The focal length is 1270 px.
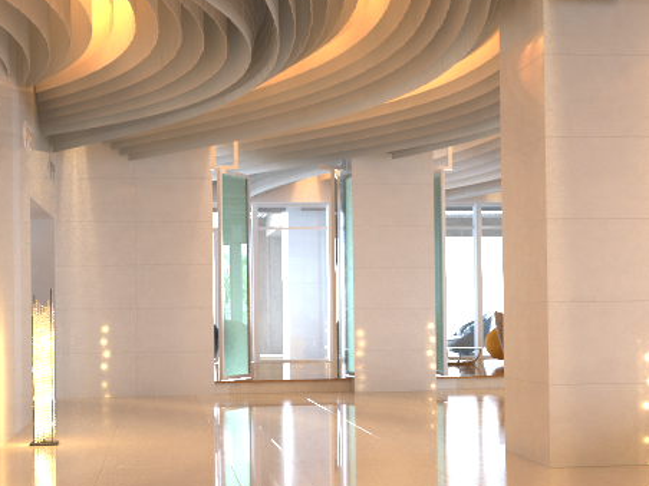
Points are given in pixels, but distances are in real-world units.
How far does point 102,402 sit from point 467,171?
832 cm

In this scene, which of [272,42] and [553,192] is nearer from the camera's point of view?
[553,192]

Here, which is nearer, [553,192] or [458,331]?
[553,192]

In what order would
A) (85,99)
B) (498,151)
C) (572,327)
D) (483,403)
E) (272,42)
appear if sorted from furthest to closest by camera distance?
(498,151)
(483,403)
(85,99)
(272,42)
(572,327)

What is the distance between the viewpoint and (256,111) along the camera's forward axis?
639 inches

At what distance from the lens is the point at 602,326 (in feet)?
31.6

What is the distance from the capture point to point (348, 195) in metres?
19.6

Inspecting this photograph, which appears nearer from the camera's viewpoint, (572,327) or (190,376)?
(572,327)

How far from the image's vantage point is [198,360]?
748 inches

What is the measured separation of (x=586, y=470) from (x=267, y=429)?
14.9 ft

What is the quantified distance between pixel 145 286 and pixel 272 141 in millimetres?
2923

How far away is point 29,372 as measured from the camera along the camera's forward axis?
14396 millimetres

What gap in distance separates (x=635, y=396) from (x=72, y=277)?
11.1 metres

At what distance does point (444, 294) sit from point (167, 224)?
4.35 meters

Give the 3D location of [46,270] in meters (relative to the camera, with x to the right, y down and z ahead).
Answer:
(-3.97, 0.39, 18.21)

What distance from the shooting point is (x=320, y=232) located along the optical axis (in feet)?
88.0

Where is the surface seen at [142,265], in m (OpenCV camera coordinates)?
(-2.70, 0.35, 18.98)

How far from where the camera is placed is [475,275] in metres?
27.1

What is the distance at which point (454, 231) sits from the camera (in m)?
27.2

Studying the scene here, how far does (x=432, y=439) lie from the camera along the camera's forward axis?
11.8 meters

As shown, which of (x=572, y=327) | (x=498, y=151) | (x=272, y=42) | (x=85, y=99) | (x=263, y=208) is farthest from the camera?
(x=263, y=208)

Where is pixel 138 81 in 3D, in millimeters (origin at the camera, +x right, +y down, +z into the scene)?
(-2027, -1764, 14002)

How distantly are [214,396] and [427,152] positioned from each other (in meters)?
4.86
